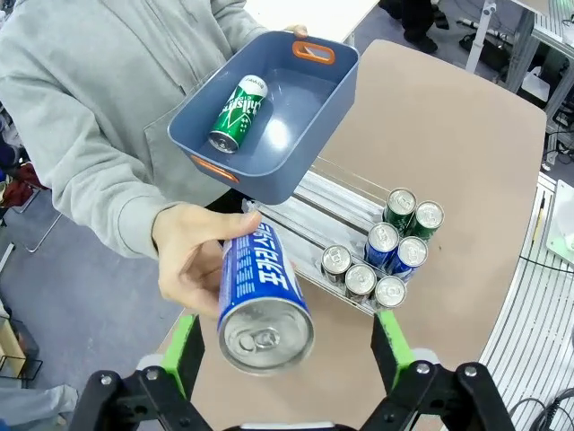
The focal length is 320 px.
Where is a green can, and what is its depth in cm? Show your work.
Pixel: (238, 113)
Endpoints: (224, 105), (252, 121)
Size in the image = √((252 − 224)² + (121 − 105)²) = 32 px
Actual size ≈ 5.1 cm
Depth = focal length × actual size ÷ size in the image = 320 × 5.1 ÷ 32 = 51.0 cm
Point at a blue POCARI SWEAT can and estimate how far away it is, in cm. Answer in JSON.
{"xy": [260, 302], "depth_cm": 17.8}
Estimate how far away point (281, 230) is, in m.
0.70
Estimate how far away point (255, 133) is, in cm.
51.6
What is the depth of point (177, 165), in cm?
58.3
